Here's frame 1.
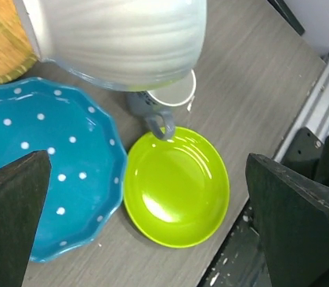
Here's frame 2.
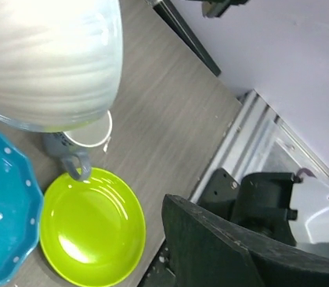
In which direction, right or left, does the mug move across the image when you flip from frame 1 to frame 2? left
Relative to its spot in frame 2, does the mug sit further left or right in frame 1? right
